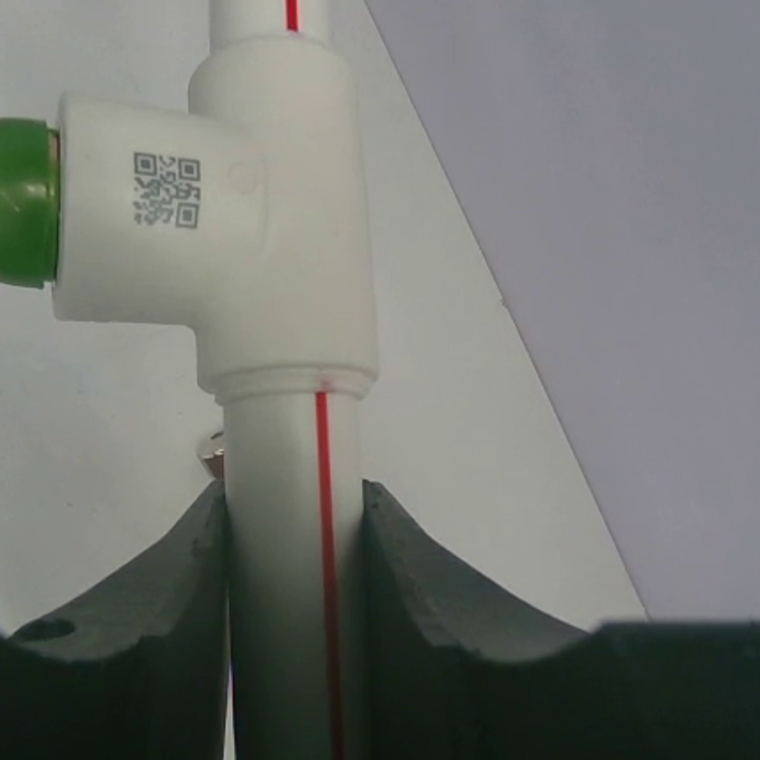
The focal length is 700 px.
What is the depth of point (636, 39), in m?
0.48
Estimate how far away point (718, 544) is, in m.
0.60
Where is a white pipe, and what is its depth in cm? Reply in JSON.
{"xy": [245, 9], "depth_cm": 12.6}
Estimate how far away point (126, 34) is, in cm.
53.5
